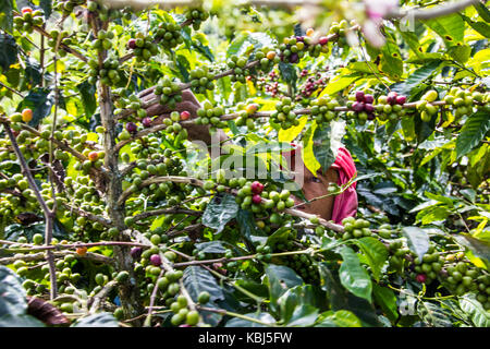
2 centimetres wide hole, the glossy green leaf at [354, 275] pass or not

No.

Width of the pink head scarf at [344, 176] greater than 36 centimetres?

No.

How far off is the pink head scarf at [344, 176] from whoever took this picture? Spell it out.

One hundred forty-five centimetres.

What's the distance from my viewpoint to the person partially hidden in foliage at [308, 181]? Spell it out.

One hundred forty-seven centimetres.

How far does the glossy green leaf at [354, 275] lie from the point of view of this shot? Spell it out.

Seventy-eight centimetres.

